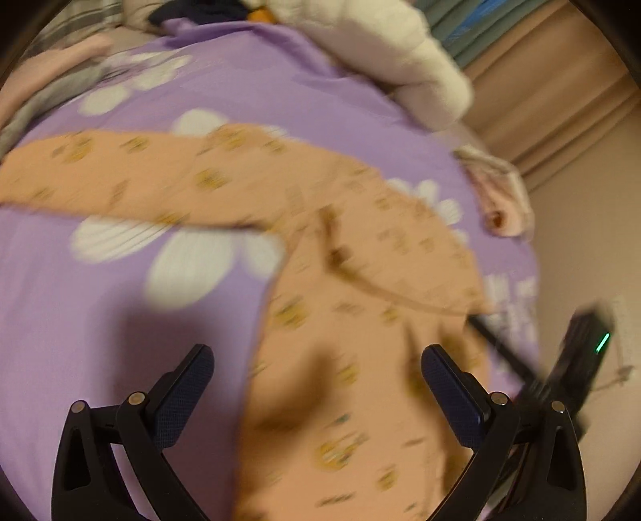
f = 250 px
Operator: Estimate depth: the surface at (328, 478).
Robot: Approx. 0.139 m
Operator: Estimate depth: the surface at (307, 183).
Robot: Approx. 0.255 m
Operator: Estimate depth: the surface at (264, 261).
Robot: Approx. 0.198 m
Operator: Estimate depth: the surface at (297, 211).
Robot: Approx. 0.227 m
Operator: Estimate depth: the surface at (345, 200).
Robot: Approx. 0.271 m
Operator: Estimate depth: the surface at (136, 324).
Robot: Approx. 0.126 m
